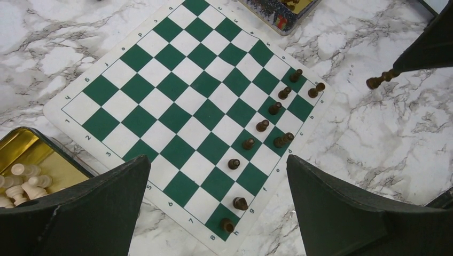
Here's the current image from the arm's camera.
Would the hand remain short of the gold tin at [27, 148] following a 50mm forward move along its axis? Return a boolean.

true

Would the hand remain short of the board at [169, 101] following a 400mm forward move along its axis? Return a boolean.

false

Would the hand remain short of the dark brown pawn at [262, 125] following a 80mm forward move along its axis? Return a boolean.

true

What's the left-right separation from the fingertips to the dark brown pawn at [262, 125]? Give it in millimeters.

59mm to the right

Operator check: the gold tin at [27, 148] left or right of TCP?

left

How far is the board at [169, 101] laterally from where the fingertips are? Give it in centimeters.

8.3cm to the left

